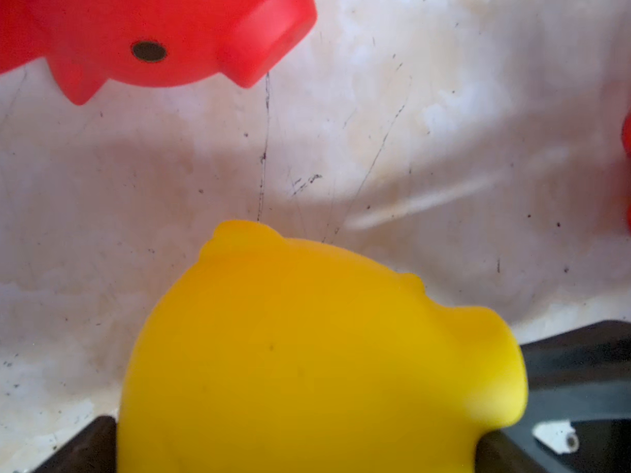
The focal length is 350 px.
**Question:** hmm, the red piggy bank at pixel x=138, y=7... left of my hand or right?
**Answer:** left

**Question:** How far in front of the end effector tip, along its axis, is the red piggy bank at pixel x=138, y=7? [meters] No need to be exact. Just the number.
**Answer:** 0.02

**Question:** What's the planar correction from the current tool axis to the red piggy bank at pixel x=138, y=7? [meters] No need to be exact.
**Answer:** left: 0.03 / up: 0.10

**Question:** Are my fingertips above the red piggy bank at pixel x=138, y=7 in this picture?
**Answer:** no

